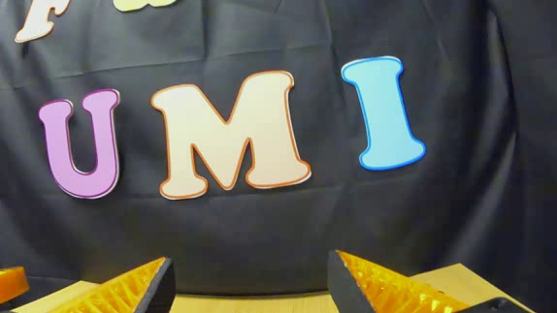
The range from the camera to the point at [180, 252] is 71 cm.
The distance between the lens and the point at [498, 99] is 69 cm.
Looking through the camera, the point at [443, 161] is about 68 cm away.
